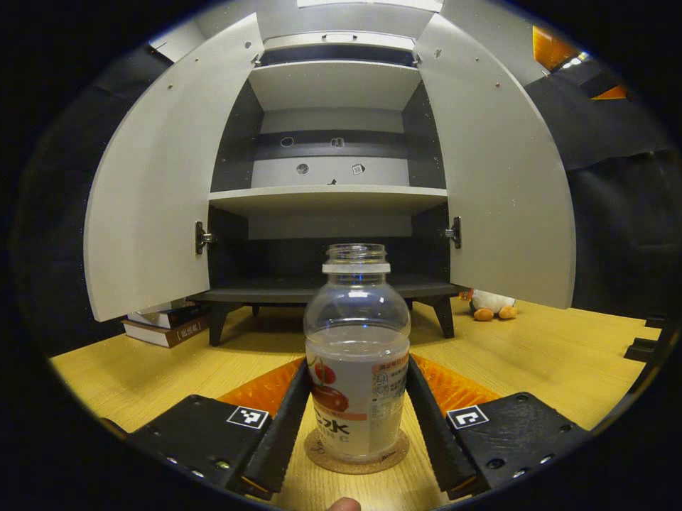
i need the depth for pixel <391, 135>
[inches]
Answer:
24.3
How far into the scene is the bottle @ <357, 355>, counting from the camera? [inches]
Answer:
3.8
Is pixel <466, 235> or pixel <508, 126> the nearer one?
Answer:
pixel <508, 126>
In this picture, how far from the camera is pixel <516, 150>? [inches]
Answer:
7.3
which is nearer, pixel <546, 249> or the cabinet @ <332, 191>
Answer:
pixel <546, 249>
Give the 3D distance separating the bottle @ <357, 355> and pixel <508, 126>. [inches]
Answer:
13.0
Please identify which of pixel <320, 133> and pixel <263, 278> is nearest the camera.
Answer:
pixel <263, 278>
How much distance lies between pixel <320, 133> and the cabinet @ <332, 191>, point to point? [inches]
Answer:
15.7
